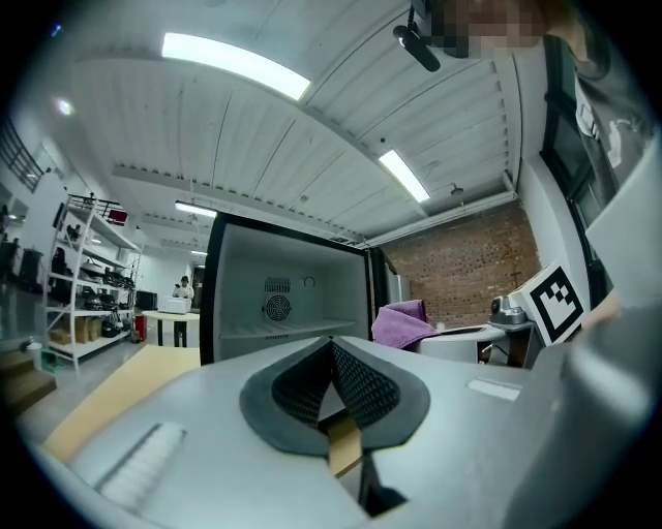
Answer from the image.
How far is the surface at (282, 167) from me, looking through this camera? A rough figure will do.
197 cm.
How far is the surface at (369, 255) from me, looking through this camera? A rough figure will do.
46 cm.
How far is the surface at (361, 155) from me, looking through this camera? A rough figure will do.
159 cm.
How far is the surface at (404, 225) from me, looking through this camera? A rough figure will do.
363 cm.
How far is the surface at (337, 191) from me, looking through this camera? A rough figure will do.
254 cm.
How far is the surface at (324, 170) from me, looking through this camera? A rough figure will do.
207 cm.
